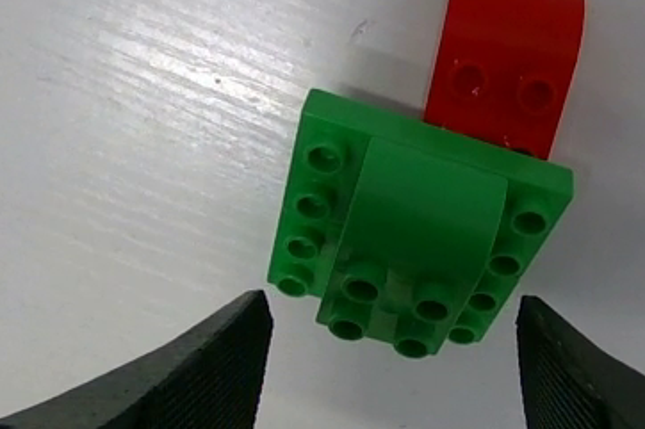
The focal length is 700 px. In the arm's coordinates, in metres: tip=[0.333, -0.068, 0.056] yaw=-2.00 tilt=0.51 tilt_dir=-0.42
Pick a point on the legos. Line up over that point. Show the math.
Legos: pixel (421, 228)
Where the gripper would land: (391, 295)
Gap right in the image ≈ 0.006 m
Gap up in the image ≈ 0.017 m
Image right, in the arm's axes = (cos(yaw), sin(yaw)) = (cos(-2.00), sin(-2.00)) = (-0.416, -0.909)
Image up, in the arm's axes = (-sin(yaw), cos(yaw)) = (0.909, -0.416)
Move = gap right × image right + gap up × image up = 0.006 × (-0.416, -0.909) + 0.017 × (0.909, -0.416) = (0.013, -0.013) m
New position = tip + move = (0.333, -0.068) + (0.013, -0.013) = (0.346, -0.081) m
Length of the move = √(0.013² + (-0.013)²) = 0.018 m
Lined up already (within 0.02 m)? 0.018 < 0.02, so yes
